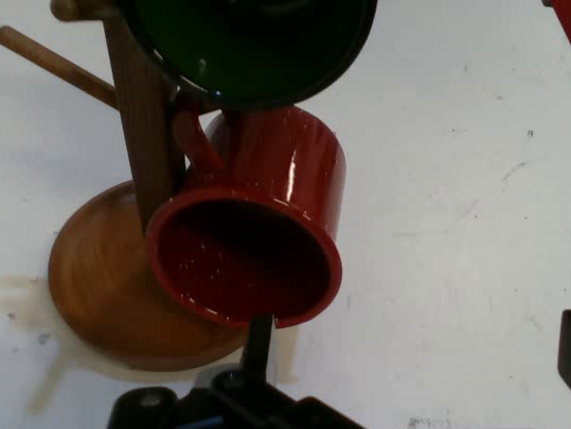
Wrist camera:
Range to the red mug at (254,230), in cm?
39.3 cm
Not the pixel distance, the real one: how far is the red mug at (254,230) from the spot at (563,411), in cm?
20.6 cm
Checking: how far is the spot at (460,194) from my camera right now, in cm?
47.9 cm
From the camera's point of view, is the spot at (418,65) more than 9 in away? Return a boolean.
True
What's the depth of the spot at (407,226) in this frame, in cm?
45.5 cm
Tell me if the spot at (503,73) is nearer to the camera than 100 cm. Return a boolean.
True
